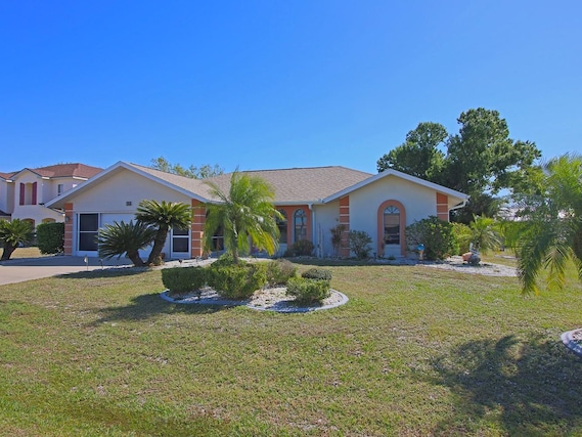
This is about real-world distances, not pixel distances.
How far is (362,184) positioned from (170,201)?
31.1 ft

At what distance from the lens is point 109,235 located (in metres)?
14.7

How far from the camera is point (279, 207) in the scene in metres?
21.3

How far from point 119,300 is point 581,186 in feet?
32.7

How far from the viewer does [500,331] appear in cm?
691

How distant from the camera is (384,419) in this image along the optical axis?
169 inches

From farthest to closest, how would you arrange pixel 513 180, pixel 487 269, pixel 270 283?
1. pixel 513 180
2. pixel 487 269
3. pixel 270 283

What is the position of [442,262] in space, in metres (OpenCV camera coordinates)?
(6.61, 1.92, 16.97)

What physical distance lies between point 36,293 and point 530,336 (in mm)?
11796

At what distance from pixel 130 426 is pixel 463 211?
3296 centimetres

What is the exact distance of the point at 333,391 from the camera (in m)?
4.94

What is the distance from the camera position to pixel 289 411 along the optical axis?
4.52 metres

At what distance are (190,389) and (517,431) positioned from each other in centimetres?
380

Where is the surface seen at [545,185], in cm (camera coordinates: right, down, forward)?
(429, -55, 655)

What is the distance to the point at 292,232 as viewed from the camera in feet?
69.4

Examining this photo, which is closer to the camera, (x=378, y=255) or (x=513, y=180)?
(x=378, y=255)

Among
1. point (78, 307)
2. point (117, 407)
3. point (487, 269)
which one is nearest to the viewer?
point (117, 407)

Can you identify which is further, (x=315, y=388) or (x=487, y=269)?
(x=487, y=269)

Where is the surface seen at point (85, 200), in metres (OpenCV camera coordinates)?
(-10.80, -0.97, 20.53)

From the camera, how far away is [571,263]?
24.1ft

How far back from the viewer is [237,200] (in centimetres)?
1035

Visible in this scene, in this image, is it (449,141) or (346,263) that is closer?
(346,263)

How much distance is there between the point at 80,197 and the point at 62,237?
3.07 meters
